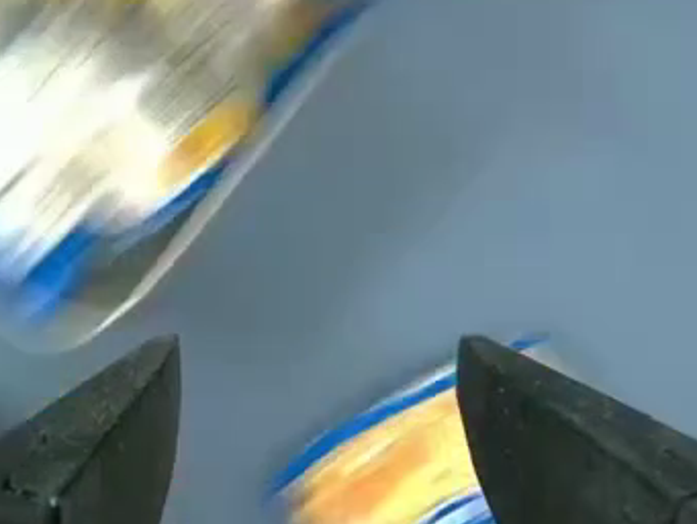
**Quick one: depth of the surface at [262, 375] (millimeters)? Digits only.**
298

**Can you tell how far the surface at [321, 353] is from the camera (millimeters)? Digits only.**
302

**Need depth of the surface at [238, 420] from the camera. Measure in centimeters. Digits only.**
29.5

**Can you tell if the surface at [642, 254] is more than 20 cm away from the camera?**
yep

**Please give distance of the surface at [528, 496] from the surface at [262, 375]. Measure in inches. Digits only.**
8.7

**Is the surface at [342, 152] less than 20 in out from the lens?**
yep

